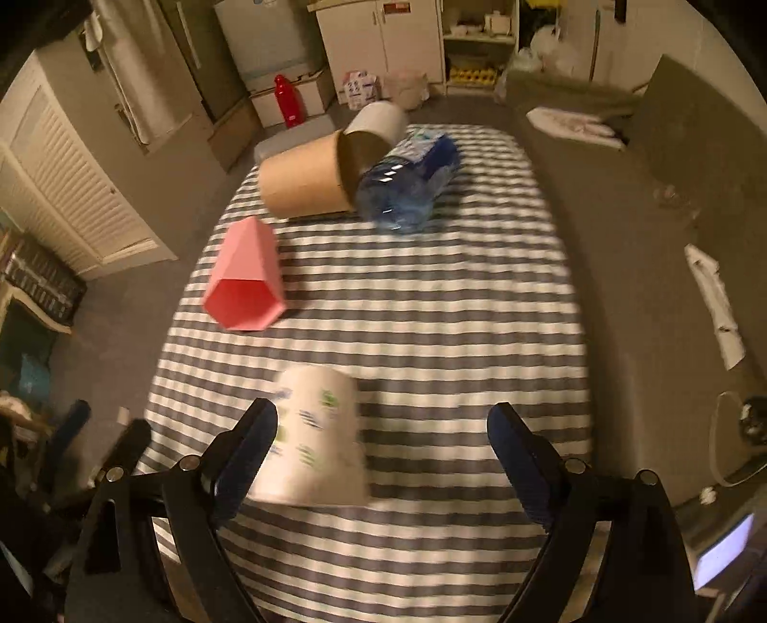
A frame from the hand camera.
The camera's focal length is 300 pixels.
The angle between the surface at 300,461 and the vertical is 75°.
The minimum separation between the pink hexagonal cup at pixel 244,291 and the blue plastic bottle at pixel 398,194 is 0.080 m.
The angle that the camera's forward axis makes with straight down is 31°.
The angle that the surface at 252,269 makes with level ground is 32°.
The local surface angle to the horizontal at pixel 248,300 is 89°.
